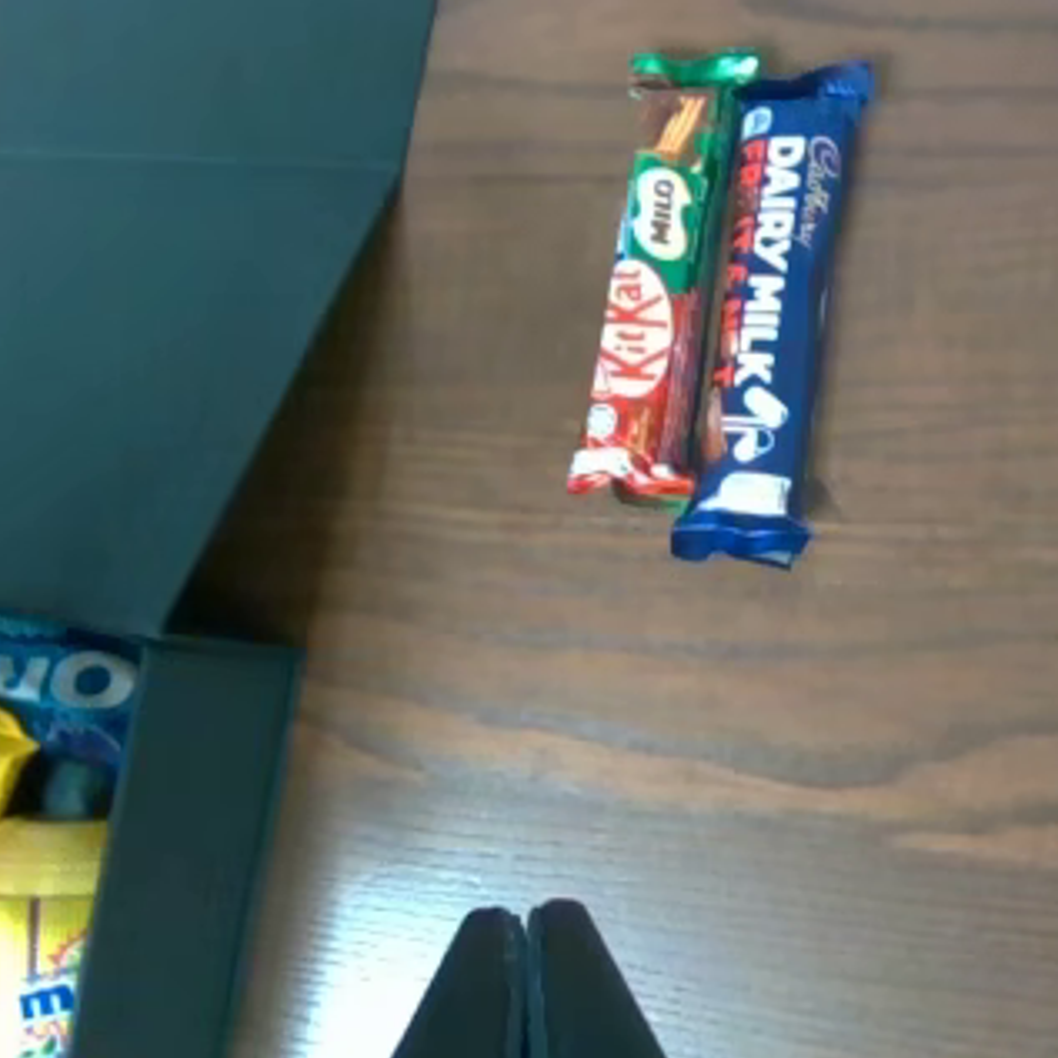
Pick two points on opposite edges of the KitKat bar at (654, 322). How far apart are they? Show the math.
Physical size ≈ 13.3 cm
Edges: (628, 500), (694, 61)
Size in the image = √((694 - 628)² + (500 - 61)²) = 444 px
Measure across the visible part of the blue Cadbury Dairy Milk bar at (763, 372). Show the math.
Physical size ≈ 14.1 cm
Edges: (737, 556), (806, 73)
Size in the image = √((806 - 737)² + (556 - 73)²) = 488 px
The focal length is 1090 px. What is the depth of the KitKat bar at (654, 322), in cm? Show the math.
Depth = focal length × physical size / size in the image = 1090 × 13.3 / 444 = 32.7 cm
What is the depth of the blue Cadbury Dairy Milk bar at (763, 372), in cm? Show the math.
Depth = focal length × physical size / size in the image = 1090 × 14.1 / 488 = 31.5 cm
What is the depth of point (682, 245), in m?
0.312
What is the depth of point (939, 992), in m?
0.292
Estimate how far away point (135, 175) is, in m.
0.393
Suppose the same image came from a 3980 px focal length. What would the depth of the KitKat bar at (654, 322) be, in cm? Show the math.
Depth = focal length × physical size / size in the image = 3980 × 13.3 / 444 = 119.2 cm
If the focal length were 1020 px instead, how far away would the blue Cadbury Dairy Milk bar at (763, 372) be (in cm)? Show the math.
Depth = focal length × physical size / size in the image = 1020 × 14.1 / 488 = 29.5 cm
